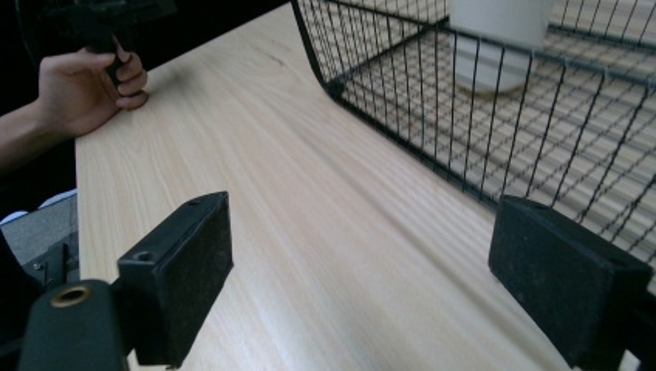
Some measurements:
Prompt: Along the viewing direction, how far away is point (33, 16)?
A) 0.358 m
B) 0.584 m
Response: A) 0.358 m

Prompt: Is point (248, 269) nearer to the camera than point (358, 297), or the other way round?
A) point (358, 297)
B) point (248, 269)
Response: A) point (358, 297)

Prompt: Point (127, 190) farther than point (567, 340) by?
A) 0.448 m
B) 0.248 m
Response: B) 0.248 m

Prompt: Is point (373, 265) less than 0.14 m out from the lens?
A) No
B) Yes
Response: A) No

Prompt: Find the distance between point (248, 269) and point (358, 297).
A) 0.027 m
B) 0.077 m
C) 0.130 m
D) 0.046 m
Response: B) 0.077 m

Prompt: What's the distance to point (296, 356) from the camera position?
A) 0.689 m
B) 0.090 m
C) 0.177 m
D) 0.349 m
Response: C) 0.177 m

